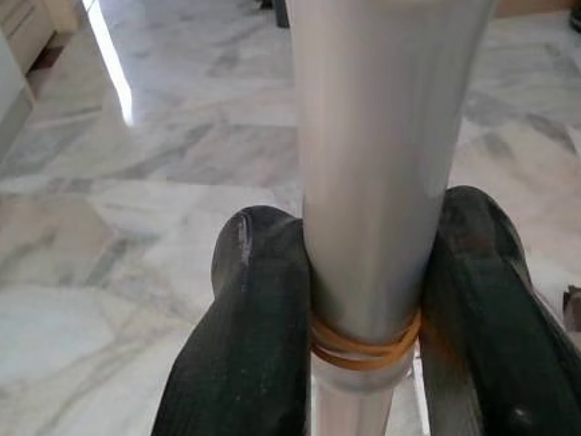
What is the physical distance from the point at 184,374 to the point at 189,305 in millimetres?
1047

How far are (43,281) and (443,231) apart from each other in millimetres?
1236

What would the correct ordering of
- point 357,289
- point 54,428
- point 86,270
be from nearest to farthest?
point 357,289 → point 54,428 → point 86,270

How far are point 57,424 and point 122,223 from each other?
1.648 ft

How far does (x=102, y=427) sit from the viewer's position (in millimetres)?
912

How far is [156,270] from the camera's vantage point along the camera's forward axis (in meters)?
1.17

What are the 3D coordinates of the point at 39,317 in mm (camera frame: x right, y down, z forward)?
(-494, 195, 1109)

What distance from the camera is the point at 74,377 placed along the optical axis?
3.250ft

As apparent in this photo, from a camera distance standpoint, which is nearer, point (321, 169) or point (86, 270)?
point (321, 169)

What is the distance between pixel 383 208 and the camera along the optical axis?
0.07 m

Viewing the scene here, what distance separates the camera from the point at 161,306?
109.1cm

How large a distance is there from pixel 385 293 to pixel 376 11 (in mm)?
42

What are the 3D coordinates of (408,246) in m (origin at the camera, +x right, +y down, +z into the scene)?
(0.017, 0.004, 0.077)

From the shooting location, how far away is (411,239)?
76 mm

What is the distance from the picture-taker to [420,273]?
0.274 ft

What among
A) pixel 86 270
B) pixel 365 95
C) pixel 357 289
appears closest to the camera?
pixel 365 95

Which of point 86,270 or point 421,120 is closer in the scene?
point 421,120

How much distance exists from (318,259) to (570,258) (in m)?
1.12

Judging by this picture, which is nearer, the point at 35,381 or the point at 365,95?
the point at 365,95

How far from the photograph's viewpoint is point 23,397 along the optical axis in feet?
3.19

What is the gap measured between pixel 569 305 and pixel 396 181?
3.276 feet

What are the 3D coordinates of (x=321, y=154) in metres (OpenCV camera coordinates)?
(0.004, -0.008, 0.069)

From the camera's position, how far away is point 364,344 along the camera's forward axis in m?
0.09
